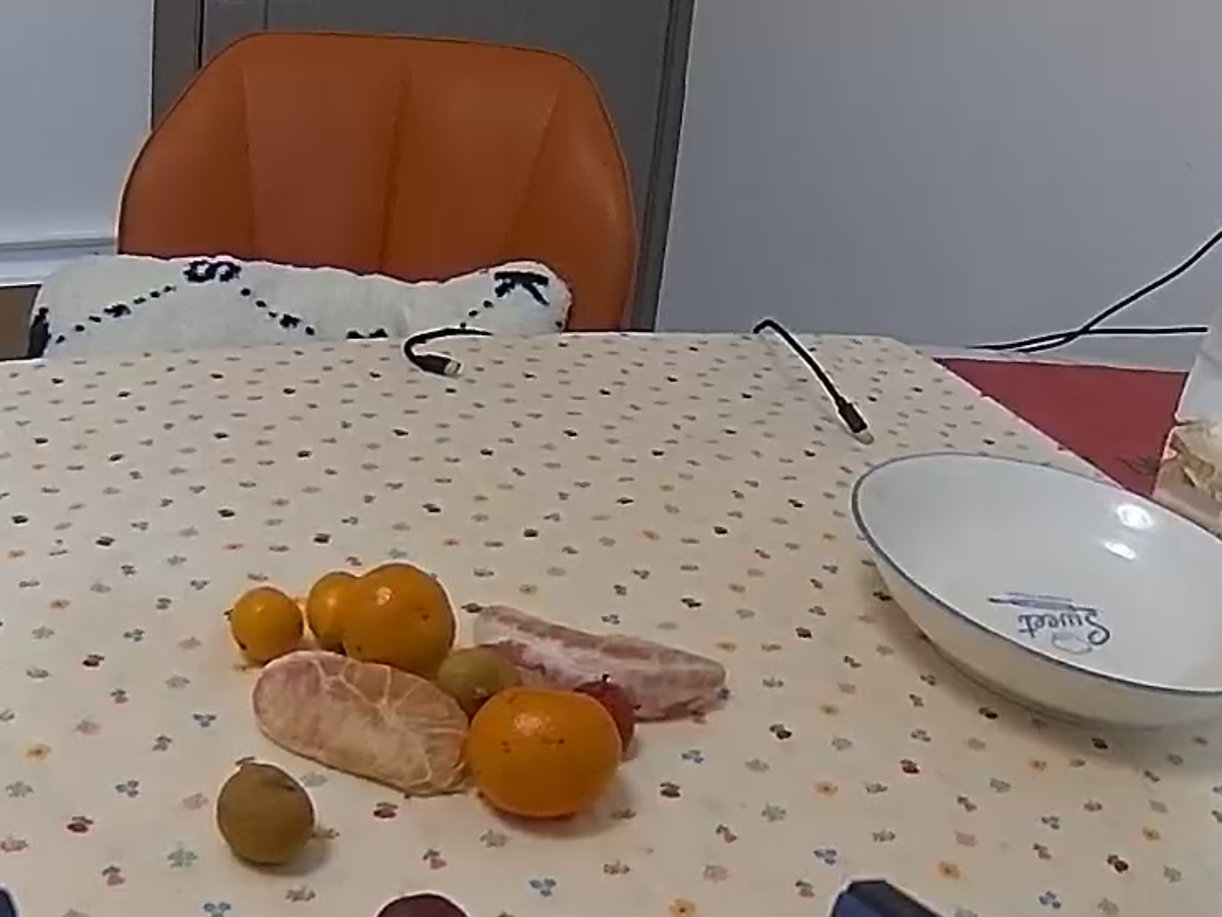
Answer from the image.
narrower than 0.029 m, the orange seen at 539,752? (yes/no) -> No
Need depth of the peeled pomelo segment seen at 355,716 from the camera. -> Around 0.379 m
